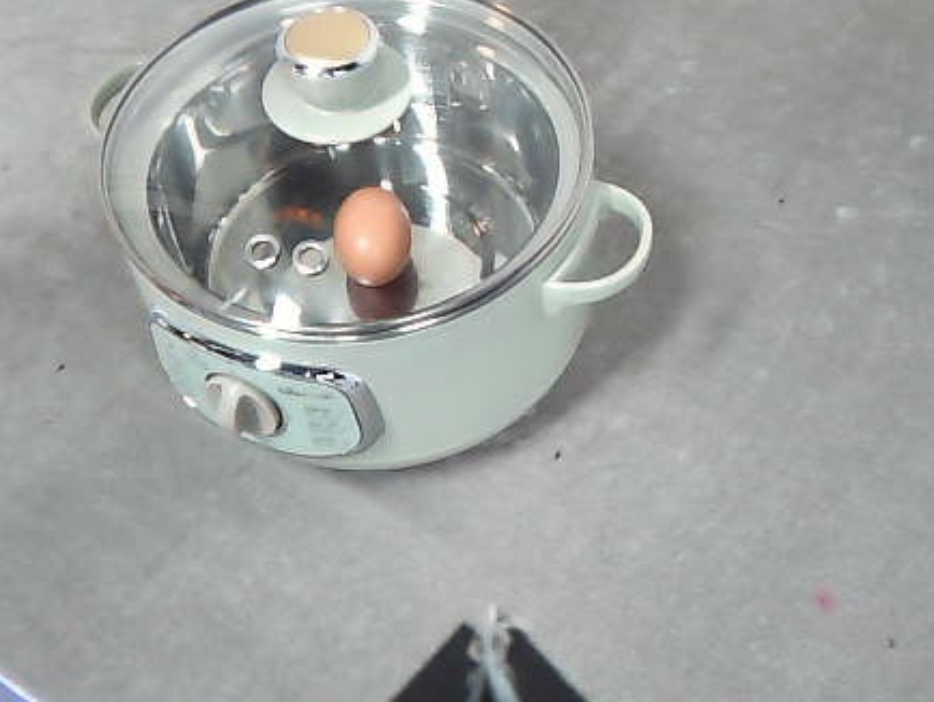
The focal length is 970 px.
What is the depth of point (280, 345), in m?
0.425
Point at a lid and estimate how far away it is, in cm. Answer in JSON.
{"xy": [461, 125], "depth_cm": 52.9}
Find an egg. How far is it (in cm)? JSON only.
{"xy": [375, 235], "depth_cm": 49.9}
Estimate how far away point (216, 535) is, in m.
0.519
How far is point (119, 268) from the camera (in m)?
0.610
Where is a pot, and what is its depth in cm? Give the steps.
Position in the image: (440, 386)
Edge pixels: (150, 332), (588, 102)
Size in pixels = √((588 - 150)² + (332 - 102)²) = 495 px
Physical size ≈ 24.2 cm
Distance from the camera = focal length × physical size / size in pixels = 970 × 24.2 / 495 = 47.4 cm
